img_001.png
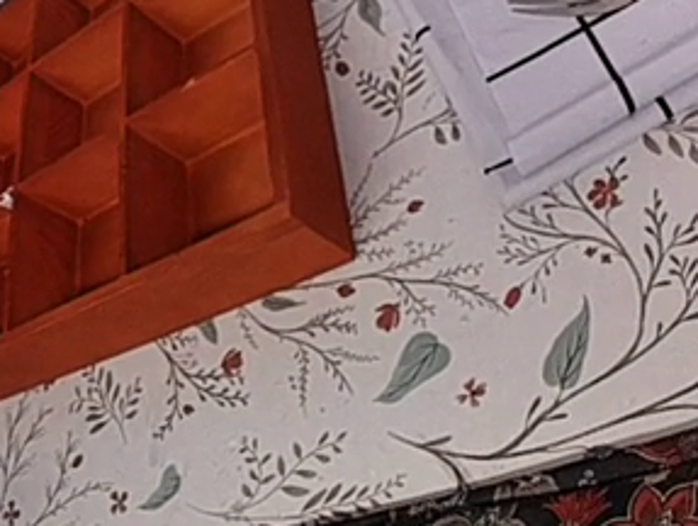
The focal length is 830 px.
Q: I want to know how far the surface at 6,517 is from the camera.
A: approx. 40.5 cm
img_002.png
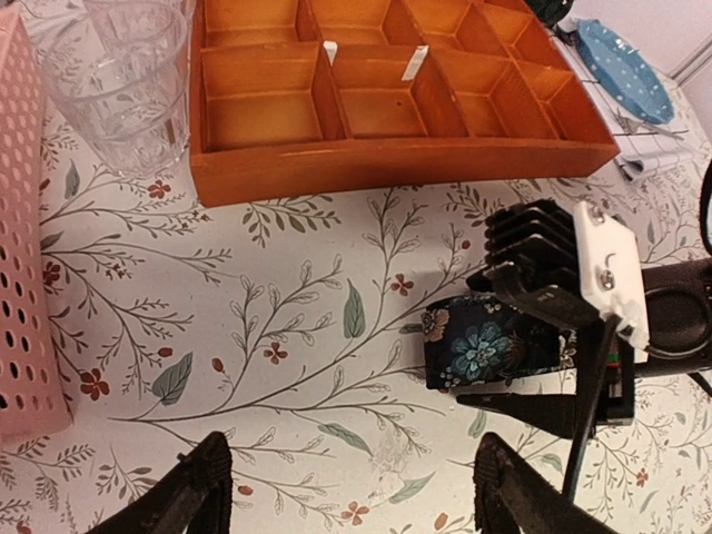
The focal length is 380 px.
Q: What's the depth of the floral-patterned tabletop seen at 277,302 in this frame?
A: approx. 21.4 cm
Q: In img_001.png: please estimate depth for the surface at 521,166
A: approx. 29.5 cm
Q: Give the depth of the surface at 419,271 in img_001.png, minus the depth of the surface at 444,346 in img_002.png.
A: 13.8 cm
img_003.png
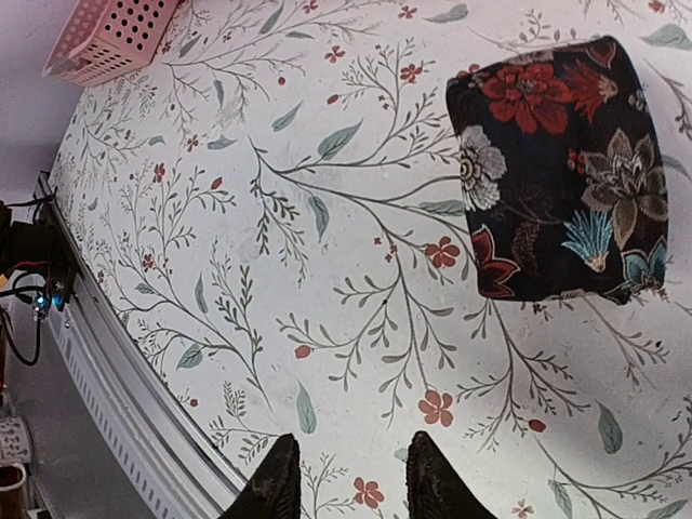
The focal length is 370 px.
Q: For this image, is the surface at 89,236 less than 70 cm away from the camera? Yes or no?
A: yes
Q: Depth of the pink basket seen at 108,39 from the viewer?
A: approx. 27.7 cm
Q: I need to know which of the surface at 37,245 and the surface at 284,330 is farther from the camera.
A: the surface at 37,245
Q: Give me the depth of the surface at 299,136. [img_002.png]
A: approx. 25.2 cm
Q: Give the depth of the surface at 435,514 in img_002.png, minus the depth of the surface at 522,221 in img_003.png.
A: 9.1 cm
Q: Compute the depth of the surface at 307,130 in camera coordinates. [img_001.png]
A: approx. 35.0 cm
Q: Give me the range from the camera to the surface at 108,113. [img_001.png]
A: approx. 47.1 cm
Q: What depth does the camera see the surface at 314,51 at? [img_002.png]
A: approx. 22.8 cm
